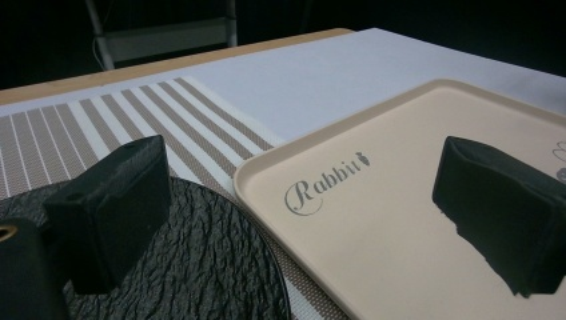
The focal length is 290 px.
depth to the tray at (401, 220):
21.4 cm
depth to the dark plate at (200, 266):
16.2 cm
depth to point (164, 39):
161.4 cm
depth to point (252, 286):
15.0 cm
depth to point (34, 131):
27.4 cm
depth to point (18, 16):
102.8 cm
